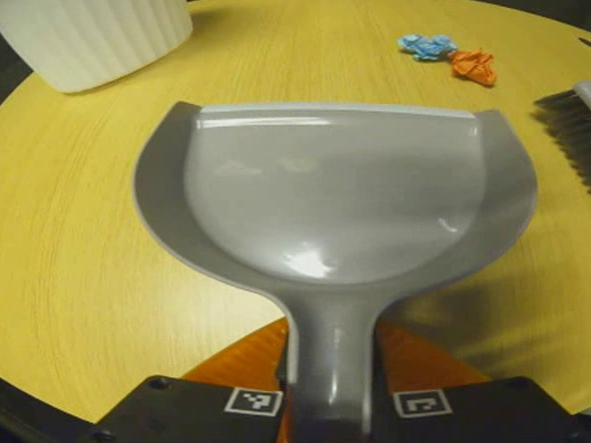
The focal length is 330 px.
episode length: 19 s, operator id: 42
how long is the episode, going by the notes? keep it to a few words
19 s
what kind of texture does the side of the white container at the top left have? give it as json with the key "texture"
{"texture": "ribbed"}
Report the depth difference of the grey plastic dustpan at (334,193) with respect to the surface at (239,382). Use centimetres. Just the number.
8.8
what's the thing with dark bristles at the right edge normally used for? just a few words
sweeping up mess
quick q: the surface at (546,399) farther from cam than the surface at (354,191)?
no
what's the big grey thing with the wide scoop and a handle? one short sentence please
it's a plastic dustpan.
